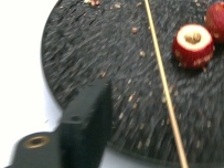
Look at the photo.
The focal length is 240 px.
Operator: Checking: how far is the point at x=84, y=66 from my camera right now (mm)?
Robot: About 173 millimetres.
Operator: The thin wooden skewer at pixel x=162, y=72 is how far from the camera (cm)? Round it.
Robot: About 17 centimetres.
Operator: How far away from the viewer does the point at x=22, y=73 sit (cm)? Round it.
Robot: About 20 centimetres.
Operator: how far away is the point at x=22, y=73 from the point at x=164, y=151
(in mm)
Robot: About 126 millimetres.
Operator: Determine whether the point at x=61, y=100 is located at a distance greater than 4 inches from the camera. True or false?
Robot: True.
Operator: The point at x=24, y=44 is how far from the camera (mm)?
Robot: About 212 millimetres.
